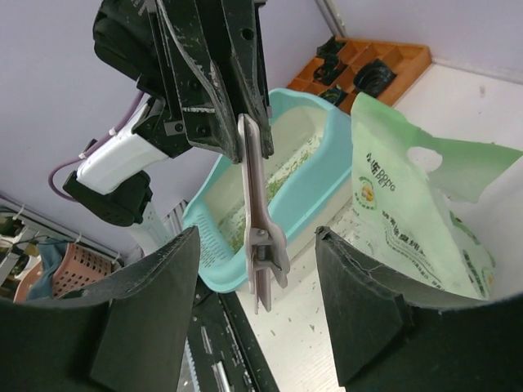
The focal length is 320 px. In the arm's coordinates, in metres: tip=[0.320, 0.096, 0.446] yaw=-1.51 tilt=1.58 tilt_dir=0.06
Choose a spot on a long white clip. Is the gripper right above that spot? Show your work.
Long white clip: pixel (265, 240)
Where the gripper would land: (439, 379)
Error right in the image ~ -0.012 m
Error up in the image ~ 0.014 m
Image right, in the arm's axes = (cos(yaw), sin(yaw)) = (cos(-1.51), sin(-1.51)) = (0.061, -0.998)
Image up, in the arm's axes = (-sin(yaw), cos(yaw)) = (0.998, 0.061)
Move = error right * image right + error up * image up = -0.012 * (0.061, -0.998) + 0.014 * (0.998, 0.061) = (0.013, 0.013) m
Goal = tip + move = (0.320, 0.096) + (0.013, 0.013) = (0.333, 0.109) m
Length of the move = sqrt(0.013**2 + 0.013**2) = 0.018 m
Lined up (within 0.02 m)? 0.018 < 0.02, so yes
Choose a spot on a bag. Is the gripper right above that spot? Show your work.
Bag: pixel (404, 224)
Where the gripper would land: (439, 379)
Error right in the image ~ 0.039 m (measured in the arm's xy plane; from this camera angle, the point appears left of the landing spot)
Error up in the image ~ 0.122 m
Image right, in the arm's axes = (cos(yaw), sin(yaw)) = (cos(-1.51), sin(-1.51)) = (0.061, -0.998)
Image up, in the arm's axes = (-sin(yaw), cos(yaw)) = (0.998, 0.061)
Move = error right * image right + error up * image up = 0.039 * (0.061, -0.998) + 0.122 * (0.998, 0.061) = (0.124, -0.031) m
Goal = tip + move = (0.320, 0.096) + (0.124, -0.031) = (0.444, 0.065) m
Length of the move = sqrt(0.124**2 + (-0.031)**2) = 0.128 m
Lined up (within 0.02 m)? 0.128 >= 0.02, so no
